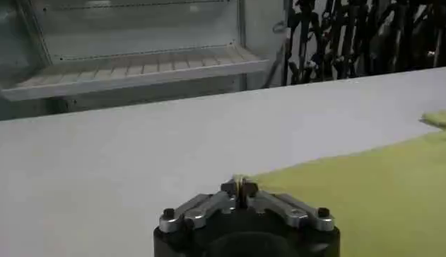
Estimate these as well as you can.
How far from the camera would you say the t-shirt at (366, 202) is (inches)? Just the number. 8.3
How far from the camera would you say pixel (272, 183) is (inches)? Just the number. 9.1
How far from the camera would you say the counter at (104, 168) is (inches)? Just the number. 10.4
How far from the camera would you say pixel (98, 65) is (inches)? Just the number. 38.4
